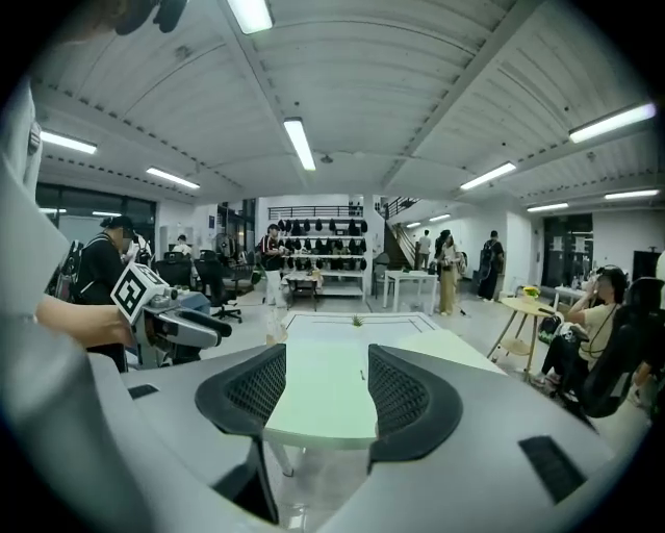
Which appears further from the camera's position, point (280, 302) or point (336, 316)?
point (280, 302)

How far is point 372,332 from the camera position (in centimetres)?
68.3

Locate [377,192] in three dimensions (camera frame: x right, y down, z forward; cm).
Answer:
(113.8, -188.8, 370.4)

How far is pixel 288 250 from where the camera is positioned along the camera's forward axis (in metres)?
3.374

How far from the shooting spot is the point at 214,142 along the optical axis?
1.726 meters

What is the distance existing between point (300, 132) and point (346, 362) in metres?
2.158

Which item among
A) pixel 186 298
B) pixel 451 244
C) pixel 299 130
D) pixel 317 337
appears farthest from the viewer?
pixel 451 244

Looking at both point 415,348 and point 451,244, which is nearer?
point 415,348

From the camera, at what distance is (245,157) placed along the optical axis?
7.712 ft

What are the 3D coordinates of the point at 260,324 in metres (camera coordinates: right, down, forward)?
(-1.136, 0.918, 2.283)

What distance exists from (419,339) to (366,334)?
0.791ft

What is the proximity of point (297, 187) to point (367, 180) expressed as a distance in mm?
1827

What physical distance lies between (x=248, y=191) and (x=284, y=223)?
1748mm

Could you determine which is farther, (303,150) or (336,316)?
(303,150)

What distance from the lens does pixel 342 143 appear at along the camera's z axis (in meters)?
2.161

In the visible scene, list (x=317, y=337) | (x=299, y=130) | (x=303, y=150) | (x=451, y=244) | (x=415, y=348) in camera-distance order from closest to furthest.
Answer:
1. (x=415, y=348)
2. (x=317, y=337)
3. (x=299, y=130)
4. (x=303, y=150)
5. (x=451, y=244)

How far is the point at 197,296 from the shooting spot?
4.033ft

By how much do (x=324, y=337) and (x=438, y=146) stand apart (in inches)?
121.84

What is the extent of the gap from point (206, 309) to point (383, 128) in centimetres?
314.4

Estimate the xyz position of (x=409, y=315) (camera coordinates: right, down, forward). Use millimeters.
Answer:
(444, 284, 834)

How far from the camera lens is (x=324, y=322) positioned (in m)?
0.793

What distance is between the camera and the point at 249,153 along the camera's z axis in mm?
2249

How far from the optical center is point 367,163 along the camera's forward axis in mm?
2791
